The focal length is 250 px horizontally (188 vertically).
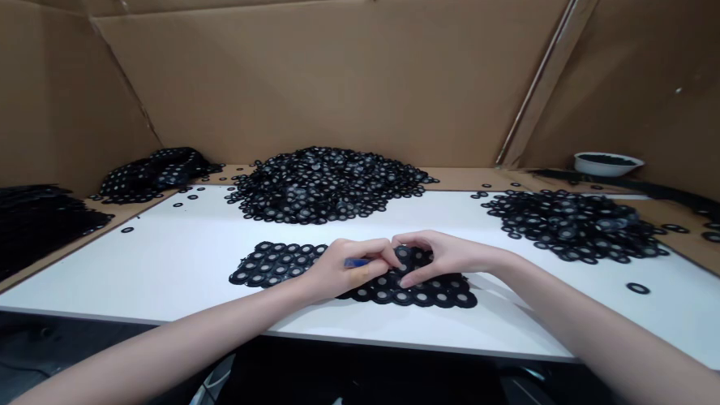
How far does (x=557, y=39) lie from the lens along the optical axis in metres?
0.537

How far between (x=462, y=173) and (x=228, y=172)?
620 millimetres

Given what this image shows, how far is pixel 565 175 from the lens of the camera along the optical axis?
0.655 m

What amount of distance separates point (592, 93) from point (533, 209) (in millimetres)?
388

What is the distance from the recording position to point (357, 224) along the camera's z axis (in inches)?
17.61

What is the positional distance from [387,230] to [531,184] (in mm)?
396

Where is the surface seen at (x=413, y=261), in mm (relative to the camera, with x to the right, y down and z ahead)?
(65, 98, 320)

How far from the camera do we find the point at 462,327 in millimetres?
259

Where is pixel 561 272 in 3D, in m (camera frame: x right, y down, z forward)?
(0.254, 0.120, 0.346)

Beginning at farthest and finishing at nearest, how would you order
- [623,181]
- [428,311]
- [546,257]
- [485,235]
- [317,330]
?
[623,181], [485,235], [546,257], [428,311], [317,330]

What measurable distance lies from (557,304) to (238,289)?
35.6cm

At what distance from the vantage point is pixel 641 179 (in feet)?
2.050

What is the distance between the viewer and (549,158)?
0.662 m

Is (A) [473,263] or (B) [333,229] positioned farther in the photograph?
(B) [333,229]

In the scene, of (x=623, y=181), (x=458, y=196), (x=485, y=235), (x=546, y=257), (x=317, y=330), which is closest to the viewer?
(x=317, y=330)

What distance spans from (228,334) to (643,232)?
566mm

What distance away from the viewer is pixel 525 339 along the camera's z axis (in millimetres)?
249

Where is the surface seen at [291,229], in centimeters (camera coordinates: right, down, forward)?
(-11.9, 6.1, 42.4)

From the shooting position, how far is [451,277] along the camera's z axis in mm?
326

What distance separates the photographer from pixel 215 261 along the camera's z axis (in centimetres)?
36.4

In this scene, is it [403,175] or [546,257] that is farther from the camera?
[403,175]

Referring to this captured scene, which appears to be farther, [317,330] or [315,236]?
[315,236]

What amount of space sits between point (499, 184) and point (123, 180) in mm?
836
